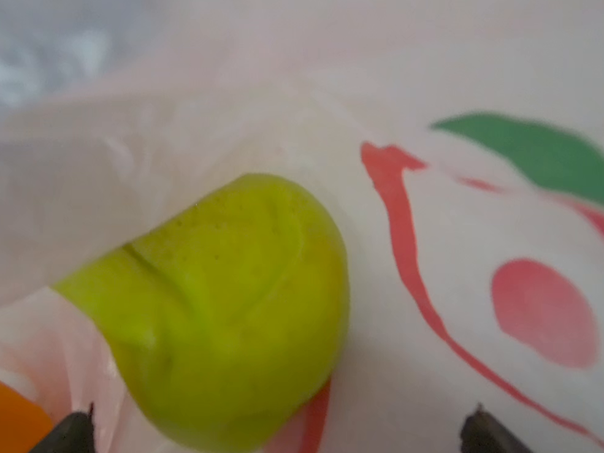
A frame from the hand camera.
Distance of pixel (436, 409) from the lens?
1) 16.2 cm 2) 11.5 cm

2

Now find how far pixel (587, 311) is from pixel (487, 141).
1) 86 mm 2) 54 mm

2

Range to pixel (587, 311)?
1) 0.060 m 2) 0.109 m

2

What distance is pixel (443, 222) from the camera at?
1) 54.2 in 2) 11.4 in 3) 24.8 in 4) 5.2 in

4

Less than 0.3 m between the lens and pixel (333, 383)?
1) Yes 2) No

1

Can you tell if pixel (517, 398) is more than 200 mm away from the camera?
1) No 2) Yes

1

